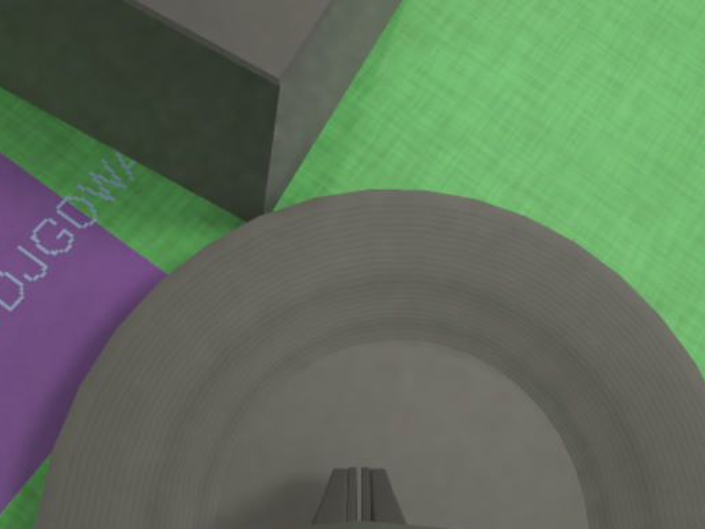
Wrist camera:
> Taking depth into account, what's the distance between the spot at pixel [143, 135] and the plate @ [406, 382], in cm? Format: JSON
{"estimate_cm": 8.4}
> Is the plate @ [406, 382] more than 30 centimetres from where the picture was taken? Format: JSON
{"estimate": false}
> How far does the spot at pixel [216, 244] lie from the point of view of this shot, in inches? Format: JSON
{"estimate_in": 6.5}
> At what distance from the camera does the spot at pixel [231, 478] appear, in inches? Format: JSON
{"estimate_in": 6.4}
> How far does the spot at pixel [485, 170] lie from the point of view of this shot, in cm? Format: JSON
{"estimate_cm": 20.2}
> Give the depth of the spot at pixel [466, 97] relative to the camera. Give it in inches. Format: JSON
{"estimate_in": 8.2}
